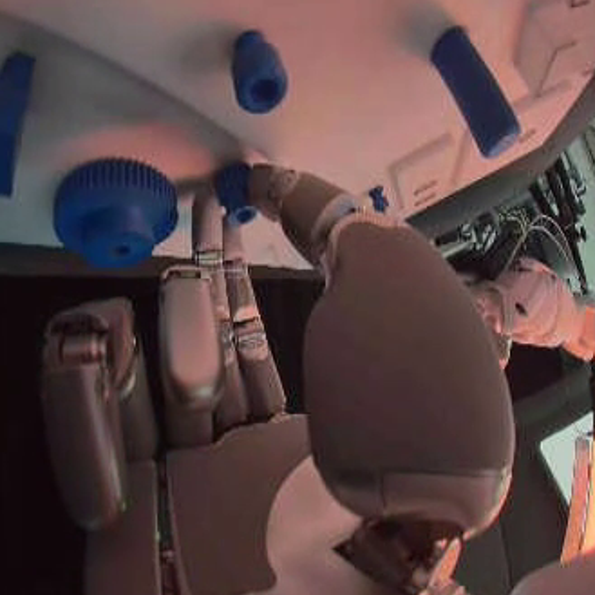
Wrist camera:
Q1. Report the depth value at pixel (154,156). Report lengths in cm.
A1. 8.3

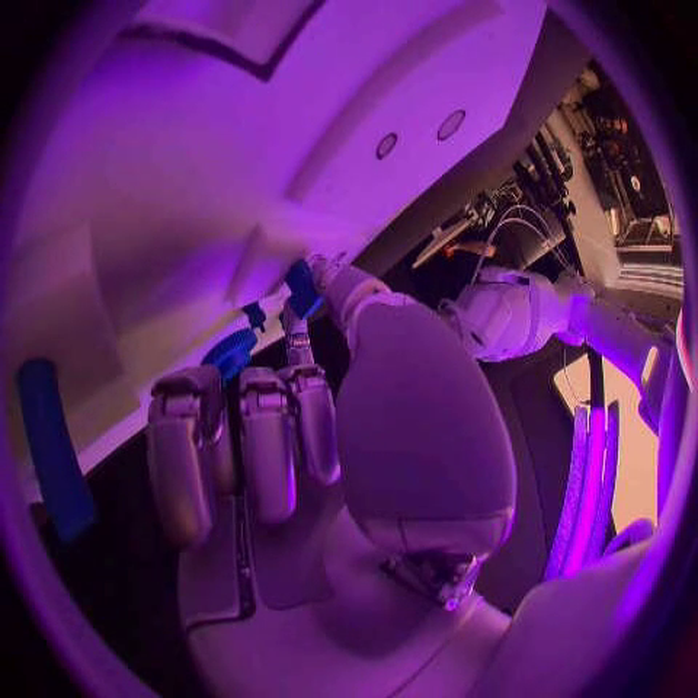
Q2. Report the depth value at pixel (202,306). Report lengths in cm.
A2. 9.1

